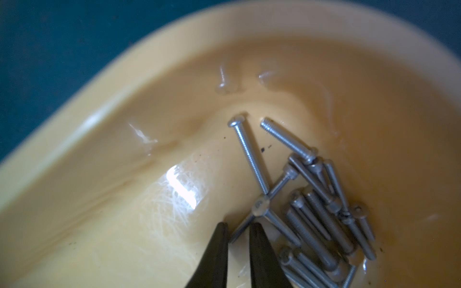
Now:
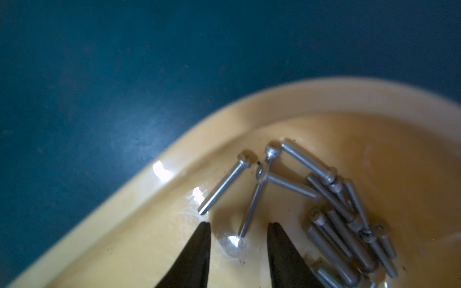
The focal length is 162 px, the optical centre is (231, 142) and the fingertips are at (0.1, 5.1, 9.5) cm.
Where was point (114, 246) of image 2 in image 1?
[77, 240]
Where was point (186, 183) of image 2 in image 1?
[155, 166]
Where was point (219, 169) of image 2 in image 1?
[193, 151]
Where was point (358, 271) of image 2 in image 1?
[337, 254]
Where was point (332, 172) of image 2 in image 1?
[312, 152]
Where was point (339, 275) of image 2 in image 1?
[319, 259]
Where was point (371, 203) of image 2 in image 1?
[350, 185]
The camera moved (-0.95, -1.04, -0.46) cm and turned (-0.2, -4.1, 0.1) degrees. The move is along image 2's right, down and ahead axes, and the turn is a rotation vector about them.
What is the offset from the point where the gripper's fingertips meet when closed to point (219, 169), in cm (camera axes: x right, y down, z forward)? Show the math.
Match in image 1: (193, 151)
Lens distortion: small, but non-square pixels can throw off triangulation
Depth ~ 10.0 cm
Right of the camera ~ -0.7 cm
Down from the camera ~ 1.5 cm
Offset = (right, down, depth) - fingertips = (-0.7, 1.5, 10.0) - (0.1, 5.1, 9.5) = (-0.8, -3.6, 0.5) cm
Between the fingers? no
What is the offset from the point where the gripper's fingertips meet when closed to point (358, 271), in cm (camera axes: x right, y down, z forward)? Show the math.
Match in image 1: (337, 254)
Lens distortion: small, but non-square pixels can throw off triangulation
Depth ~ 10.1 cm
Right of the camera ~ 8.0 cm
Down from the camera ~ 7.6 cm
Offset = (right, down, depth) - fingertips = (8.0, 7.6, 10.1) - (0.1, 5.1, 9.5) = (7.9, 2.5, 0.6) cm
Between the fingers? no
